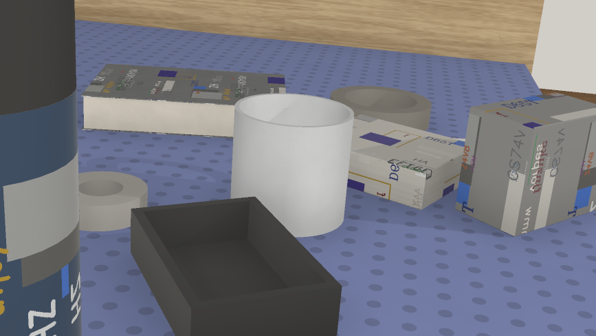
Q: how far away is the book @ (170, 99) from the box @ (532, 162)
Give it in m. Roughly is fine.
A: approximately 0.34 meters
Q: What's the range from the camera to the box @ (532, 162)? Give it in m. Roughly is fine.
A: approximately 0.58 meters
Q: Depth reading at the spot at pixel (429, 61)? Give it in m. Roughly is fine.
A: approximately 1.16 meters
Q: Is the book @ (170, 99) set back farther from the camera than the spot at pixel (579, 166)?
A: yes
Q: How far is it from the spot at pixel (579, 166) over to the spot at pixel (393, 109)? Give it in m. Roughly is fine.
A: approximately 0.23 meters
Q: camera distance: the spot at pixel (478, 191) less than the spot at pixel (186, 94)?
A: yes
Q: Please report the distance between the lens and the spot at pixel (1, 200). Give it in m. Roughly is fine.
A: approximately 0.29 meters
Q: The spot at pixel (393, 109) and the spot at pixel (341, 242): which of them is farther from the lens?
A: the spot at pixel (393, 109)
